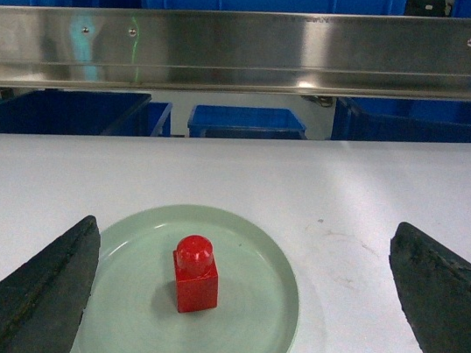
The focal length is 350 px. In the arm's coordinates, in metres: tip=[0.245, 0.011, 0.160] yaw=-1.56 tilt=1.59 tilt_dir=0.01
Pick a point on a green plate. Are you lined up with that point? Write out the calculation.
Green plate: pixel (264, 269)
Going straight down, the gripper lands: below the picture
Offset right in the picture ≈ 0.038 m
Offset up in the picture ≈ 0.138 m
Picture right, in the arm's axes = (cos(yaw), sin(yaw)) = (cos(-1.56), sin(-1.56)) = (0.011, -1.000)
Picture up, in the arm's axes = (-sin(yaw), cos(yaw)) = (1.000, 0.011)
Move = offset right × picture right + offset up × picture up = 0.038 × (0.011, -1.000) + 0.138 × (1.000, 0.011) = (0.138, -0.036) m
Goal = tip + move = (0.245, 0.011) + (0.138, -0.036) = (0.383, -0.025) m
Length of the move = √(0.138² + (-0.036)²) = 0.143 m
Lined up (within 0.02 m)? 0.143 ≥ 0.02, so no
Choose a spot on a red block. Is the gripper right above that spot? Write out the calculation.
Red block: pixel (194, 272)
Going straight down, the gripper lands: below the picture
Offset right in the picture ≈ -0.020 m
Offset up in the picture ≈ 0.098 m
Picture right, in the arm's axes = (cos(yaw), sin(yaw)) = (cos(-1.56), sin(-1.56)) = (0.011, -1.000)
Picture up, in the arm's axes = (-sin(yaw), cos(yaw)) = (1.000, 0.011)
Move = offset right × picture right + offset up × picture up = -0.020 × (0.011, -1.000) + 0.098 × (1.000, 0.011) = (0.098, 0.021) m
Goal = tip + move = (0.245, 0.011) + (0.098, 0.021) = (0.343, 0.032) m
Length of the move = √(0.098² + 0.021²) = 0.100 m
Lined up (within 0.02 m)? 0.100 ≥ 0.02, so no
